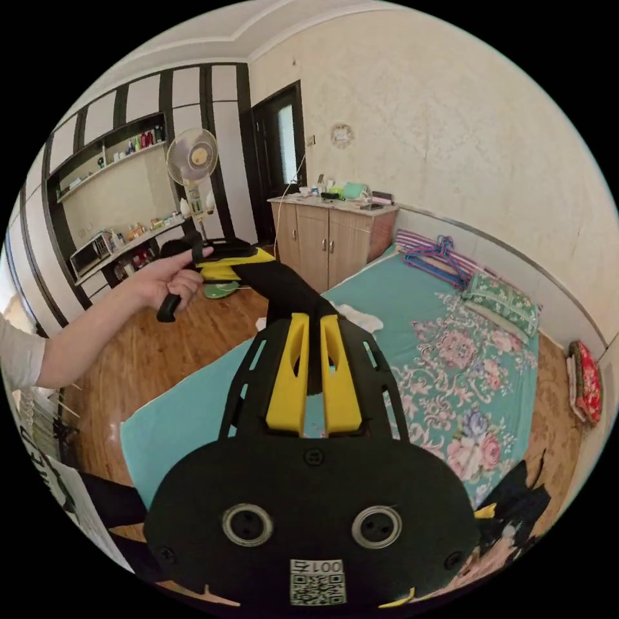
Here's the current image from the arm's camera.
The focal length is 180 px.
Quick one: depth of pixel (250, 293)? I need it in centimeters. 217.3cm.
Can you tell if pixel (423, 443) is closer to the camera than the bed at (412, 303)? Yes.
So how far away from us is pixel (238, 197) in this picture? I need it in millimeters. 2400mm.
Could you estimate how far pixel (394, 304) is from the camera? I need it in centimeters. 99.8cm.
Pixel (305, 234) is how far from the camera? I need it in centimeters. 170.8cm.
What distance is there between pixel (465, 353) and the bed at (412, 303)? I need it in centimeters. 42.6cm.
